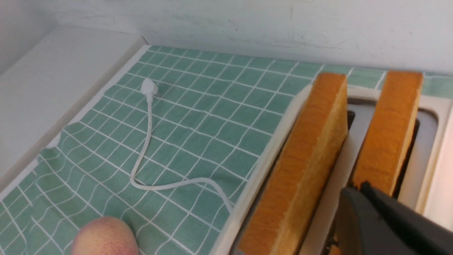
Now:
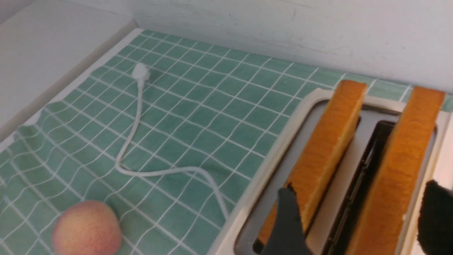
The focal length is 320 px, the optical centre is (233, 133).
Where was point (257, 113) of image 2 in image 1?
[264, 118]
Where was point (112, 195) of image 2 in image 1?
[128, 210]
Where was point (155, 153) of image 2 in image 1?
[167, 166]
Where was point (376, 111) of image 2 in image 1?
[371, 104]
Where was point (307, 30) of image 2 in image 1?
[307, 28]
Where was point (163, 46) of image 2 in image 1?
[170, 60]
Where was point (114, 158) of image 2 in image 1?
[129, 174]
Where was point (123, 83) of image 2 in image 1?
[135, 100]
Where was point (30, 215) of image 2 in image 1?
[54, 233]
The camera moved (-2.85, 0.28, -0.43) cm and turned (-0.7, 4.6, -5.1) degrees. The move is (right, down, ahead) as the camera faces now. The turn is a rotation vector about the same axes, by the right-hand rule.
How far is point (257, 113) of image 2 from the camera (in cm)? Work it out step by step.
In image 1: (264, 118)
Lens distortion: small
With the camera's turn undone = (264, 118) rotated by (0.7, -4.6, 5.1) degrees = (240, 116)
Shift in x = 240 − 257 = -17 px
Pixels from centre = 240 − 233 = 7 px
Depth = (focal length × move right − pixels from centre × move ahead) ÷ shift = (320 × (-2.85) − 7 × (-0.43)) ÷ (-17) = (-912 − (-3.01)) ÷ (-17) = -908.99 ÷ (-17) = 53.5 cm
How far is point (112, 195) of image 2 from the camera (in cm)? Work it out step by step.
In image 1: (128, 210)
Lens distortion: small
With the camera's turn undone = (128, 210) rotated by (0.7, -4.6, 5.1) degrees = (93, 197)
Shift in x = 93 − 112 = -19 px
Pixels from centre = 93 − 233 = -140 px
Depth = (focal length × move right − pixels from centre × move ahead) ÷ shift = (320 × (-2.85) − (-140) × (-0.43)) ÷ (-19) = (-912 − 60.2) ÷ (-19) = -972.2 ÷ (-19) = 51.2 cm
